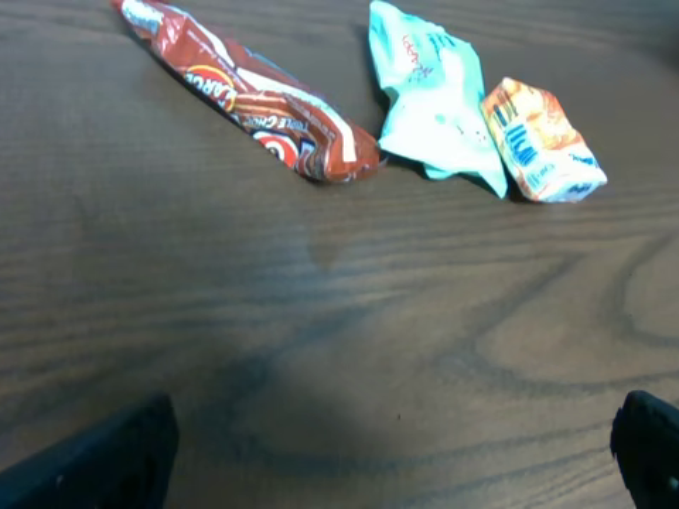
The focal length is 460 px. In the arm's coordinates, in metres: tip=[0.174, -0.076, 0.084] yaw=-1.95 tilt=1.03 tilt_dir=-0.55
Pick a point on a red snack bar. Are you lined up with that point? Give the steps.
Red snack bar: at (324, 147)
Spot straight below the gripper: (319, 471)
Gap right in the image ≈ -0.014 m
Gap up in the image ≈ 0.136 m
Image right, in the arm's axes = (cos(yaw), sin(yaw)) = (cos(-1.95), sin(-1.95)) = (-0.370, -0.929)
Image up, in the arm's axes = (-sin(yaw), cos(yaw)) = (0.929, -0.370)
Move = gap right × image right + gap up × image up = -0.014 × (-0.370, -0.929) + 0.136 × (0.929, -0.370) = (0.132, -0.037) m
Goal = tip + move = (0.174, -0.076) + (0.132, -0.037) = (0.306, -0.113) m
Length of the move = √(0.132² + (-0.037)²) = 0.137 m
Lined up (within 0.02 m)? 0.137 ≥ 0.02, so no
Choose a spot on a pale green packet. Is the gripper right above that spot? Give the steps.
Pale green packet: at (425, 61)
Spot straight below the gripper: (319, 471)
Gap right in the image ≈ 0.038 m
Gap up in the image ≈ 0.216 m
Image right, in the arm's axes = (cos(yaw), sin(yaw)) = (cos(-1.95), sin(-1.95)) = (-0.370, -0.929)
Image up, in the arm's axes = (-sin(yaw), cos(yaw)) = (0.929, -0.370)
Move = gap right × image right + gap up × image up = 0.038 × (-0.370, -0.929) + 0.216 × (0.929, -0.370) = (0.187, -0.115) m
Goal = tip + move = (0.174, -0.076) + (0.187, -0.115) = (0.361, -0.191) m
Length of the move = √(0.187² + (-0.115)²) = 0.220 m
Lined up (within 0.02 m)? 0.220 ≥ 0.02, so no
